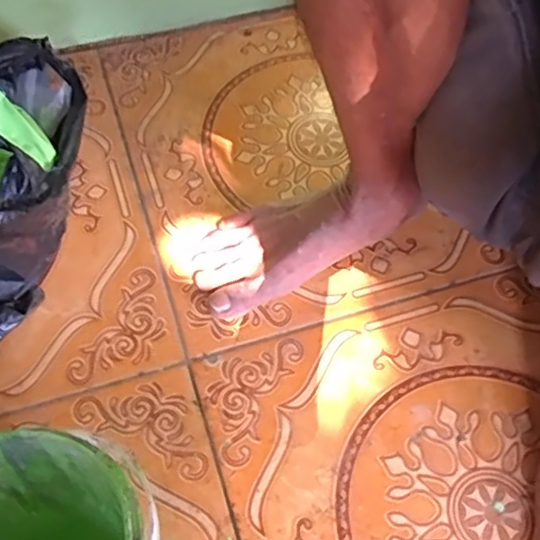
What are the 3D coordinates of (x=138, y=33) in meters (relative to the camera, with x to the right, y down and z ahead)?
(-0.152, -0.272, 0.729)

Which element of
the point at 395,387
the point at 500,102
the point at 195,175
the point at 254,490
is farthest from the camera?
the point at 195,175

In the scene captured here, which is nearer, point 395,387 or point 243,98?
point 395,387

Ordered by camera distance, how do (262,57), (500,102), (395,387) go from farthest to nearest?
(262,57) > (395,387) > (500,102)

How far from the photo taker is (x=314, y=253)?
1.792 feet

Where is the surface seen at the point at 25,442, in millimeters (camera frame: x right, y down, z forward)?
(-138, 98, 339)

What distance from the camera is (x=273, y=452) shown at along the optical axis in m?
0.502

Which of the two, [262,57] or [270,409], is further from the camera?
[262,57]

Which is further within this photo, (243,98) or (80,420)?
(243,98)

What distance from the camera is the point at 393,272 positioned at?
59.4 centimetres

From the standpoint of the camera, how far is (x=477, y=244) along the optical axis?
608mm

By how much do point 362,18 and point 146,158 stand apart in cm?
37.2

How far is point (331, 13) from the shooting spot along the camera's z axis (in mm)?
318

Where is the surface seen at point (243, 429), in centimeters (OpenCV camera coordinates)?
(-2.3, 13.5, 51.0)

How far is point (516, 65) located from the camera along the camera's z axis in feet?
1.201

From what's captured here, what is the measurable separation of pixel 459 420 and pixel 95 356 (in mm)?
322

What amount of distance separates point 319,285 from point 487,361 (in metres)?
0.168

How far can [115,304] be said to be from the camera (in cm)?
56.0

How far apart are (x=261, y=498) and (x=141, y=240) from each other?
267 millimetres

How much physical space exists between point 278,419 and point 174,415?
0.291 feet

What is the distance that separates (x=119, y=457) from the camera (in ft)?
1.093

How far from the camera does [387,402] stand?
1.733 feet

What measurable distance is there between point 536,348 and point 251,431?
27.2 centimetres
